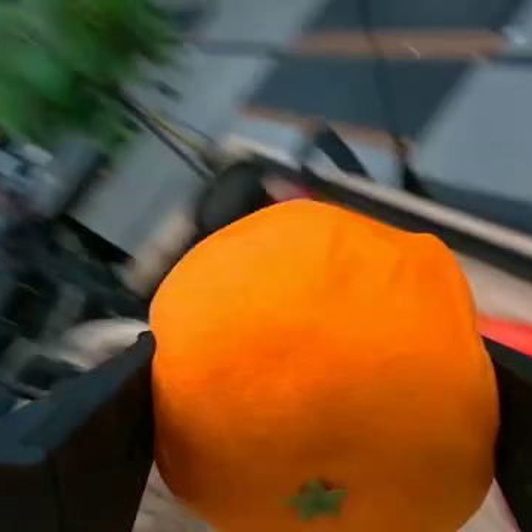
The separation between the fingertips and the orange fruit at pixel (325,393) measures 3cm.
